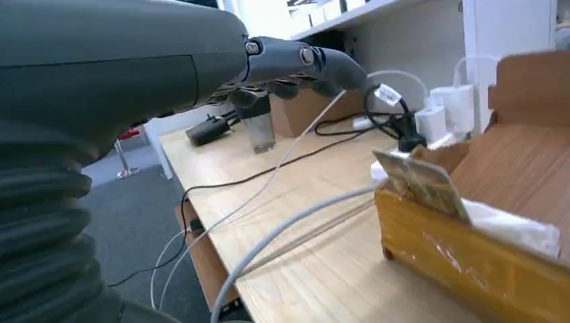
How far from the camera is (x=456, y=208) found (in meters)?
0.159

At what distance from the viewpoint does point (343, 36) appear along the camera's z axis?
2.663 feet

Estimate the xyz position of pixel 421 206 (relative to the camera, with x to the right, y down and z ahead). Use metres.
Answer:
(0.087, 0.028, 0.188)

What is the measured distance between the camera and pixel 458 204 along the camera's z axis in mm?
155

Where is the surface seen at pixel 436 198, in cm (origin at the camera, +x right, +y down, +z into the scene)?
(8.6, 2.1, 16.8)

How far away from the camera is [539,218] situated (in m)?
0.182

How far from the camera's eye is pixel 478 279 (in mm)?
169

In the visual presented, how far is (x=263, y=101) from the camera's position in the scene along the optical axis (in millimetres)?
657

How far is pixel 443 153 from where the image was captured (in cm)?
23.8

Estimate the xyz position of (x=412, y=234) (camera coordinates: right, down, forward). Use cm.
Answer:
(8.7, 5.1, 20.4)

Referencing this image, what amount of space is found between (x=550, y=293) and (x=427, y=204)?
0.070 metres

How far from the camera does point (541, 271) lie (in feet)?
0.439

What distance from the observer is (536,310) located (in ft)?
0.473
